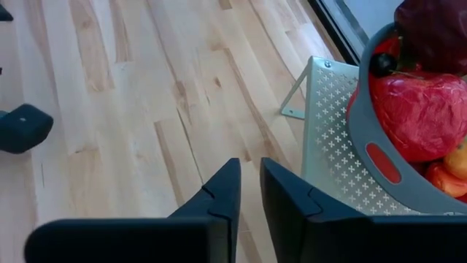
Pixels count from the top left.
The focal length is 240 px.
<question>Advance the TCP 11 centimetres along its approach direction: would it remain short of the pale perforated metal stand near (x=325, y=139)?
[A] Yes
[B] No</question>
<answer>[A]</answer>
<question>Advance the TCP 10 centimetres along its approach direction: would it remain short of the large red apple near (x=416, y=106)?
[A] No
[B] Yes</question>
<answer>[A]</answer>
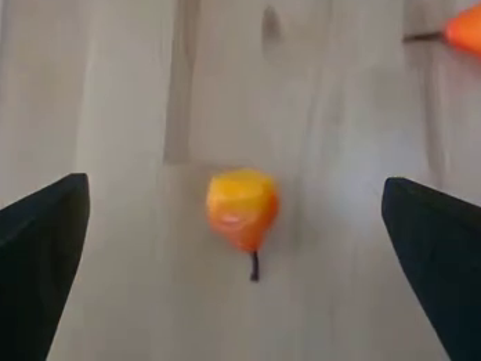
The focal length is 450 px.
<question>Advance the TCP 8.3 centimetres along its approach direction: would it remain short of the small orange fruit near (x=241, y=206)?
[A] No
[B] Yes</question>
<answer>[A]</answer>
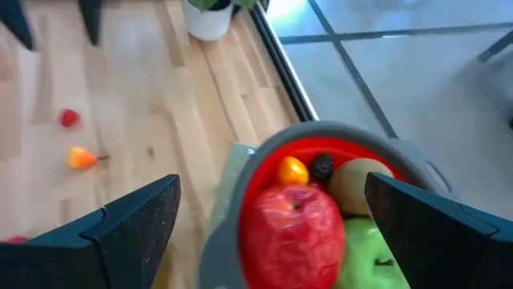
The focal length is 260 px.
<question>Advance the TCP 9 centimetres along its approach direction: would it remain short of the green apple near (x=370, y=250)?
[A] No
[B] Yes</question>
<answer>[A]</answer>
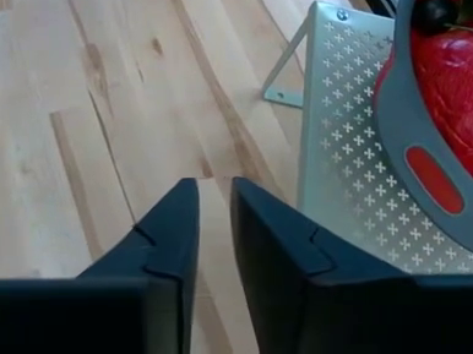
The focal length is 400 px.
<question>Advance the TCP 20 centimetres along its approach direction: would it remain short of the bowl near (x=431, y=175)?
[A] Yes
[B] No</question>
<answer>[B]</answer>
